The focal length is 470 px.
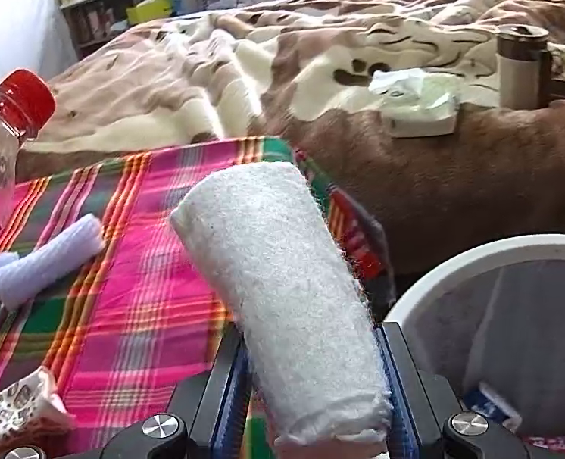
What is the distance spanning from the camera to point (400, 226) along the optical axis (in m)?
0.57

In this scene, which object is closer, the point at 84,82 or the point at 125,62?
the point at 84,82

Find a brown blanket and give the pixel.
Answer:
(468, 83)

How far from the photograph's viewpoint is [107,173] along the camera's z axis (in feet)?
1.66

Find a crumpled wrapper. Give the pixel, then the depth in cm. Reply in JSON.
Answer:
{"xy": [2, 419], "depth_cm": 22.4}

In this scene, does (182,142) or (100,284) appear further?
(182,142)

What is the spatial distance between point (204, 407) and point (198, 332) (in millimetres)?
213

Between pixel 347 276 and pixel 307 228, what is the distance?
0.74 inches

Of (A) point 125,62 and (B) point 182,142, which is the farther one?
(A) point 125,62

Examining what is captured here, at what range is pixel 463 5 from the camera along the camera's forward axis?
1.11 meters

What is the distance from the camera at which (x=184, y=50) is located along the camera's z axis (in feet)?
4.03

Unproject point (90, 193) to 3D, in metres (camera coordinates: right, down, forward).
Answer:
(-0.211, -0.039, 0.481)

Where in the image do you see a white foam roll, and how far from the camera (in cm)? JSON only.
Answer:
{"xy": [294, 295], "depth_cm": 10.8}

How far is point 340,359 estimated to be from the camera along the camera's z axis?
3.72 inches

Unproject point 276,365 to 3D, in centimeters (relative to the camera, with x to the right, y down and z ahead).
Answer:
(-0.2, 2.9, 9.7)

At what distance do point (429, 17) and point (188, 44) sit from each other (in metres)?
0.69

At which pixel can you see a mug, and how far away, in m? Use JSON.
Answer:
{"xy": [521, 64], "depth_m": 0.593}

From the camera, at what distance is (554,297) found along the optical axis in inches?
11.83

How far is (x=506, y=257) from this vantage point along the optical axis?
29.7cm

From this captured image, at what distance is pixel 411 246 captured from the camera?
58.2 cm

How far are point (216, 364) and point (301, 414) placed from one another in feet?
0.08
